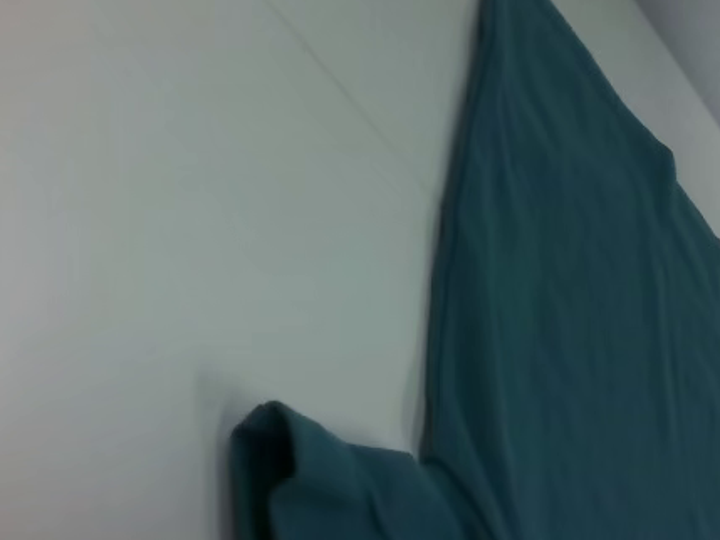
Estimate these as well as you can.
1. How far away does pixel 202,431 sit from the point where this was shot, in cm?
21.7
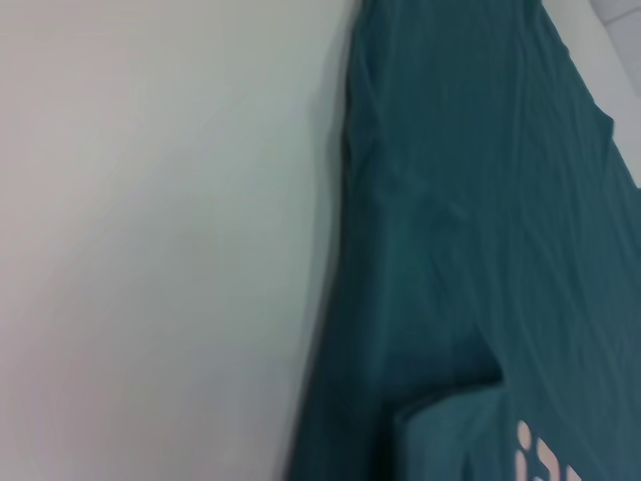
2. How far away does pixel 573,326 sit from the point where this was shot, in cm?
41.3
